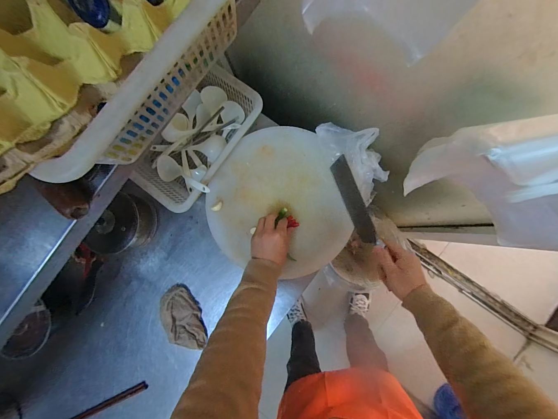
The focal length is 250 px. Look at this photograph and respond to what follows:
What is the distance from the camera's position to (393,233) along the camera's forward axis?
41.50 inches

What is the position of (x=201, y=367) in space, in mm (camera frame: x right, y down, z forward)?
(-113, 230, 370)

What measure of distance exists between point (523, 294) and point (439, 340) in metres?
1.335

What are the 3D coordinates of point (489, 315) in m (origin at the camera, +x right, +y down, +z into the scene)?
(1.091, 0.547, 1.318)

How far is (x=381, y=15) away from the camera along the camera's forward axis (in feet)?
0.952

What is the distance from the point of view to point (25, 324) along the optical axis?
60.6cm

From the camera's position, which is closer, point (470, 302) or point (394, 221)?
point (394, 221)

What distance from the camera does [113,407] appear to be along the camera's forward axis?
2.224 feet

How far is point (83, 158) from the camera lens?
20.5 centimetres

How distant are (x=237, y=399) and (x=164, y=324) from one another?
1.277 ft

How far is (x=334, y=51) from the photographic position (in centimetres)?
41.0

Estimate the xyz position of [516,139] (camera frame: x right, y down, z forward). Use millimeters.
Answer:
(214, -63, 230)

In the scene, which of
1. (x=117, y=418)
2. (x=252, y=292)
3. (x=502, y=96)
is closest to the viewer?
(x=502, y=96)

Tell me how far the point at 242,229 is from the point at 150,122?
0.388 metres

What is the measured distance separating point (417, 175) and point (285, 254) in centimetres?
29.6

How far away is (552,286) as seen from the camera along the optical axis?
49.69 inches

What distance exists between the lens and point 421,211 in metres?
0.793

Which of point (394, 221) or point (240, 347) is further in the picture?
point (394, 221)

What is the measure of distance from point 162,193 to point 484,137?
61.8 cm

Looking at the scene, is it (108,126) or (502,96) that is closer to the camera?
(108,126)

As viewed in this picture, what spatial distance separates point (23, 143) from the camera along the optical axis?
0.191 m

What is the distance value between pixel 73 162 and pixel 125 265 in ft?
1.941

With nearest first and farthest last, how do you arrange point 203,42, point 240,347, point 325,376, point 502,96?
point 203,42 < point 502,96 < point 240,347 < point 325,376
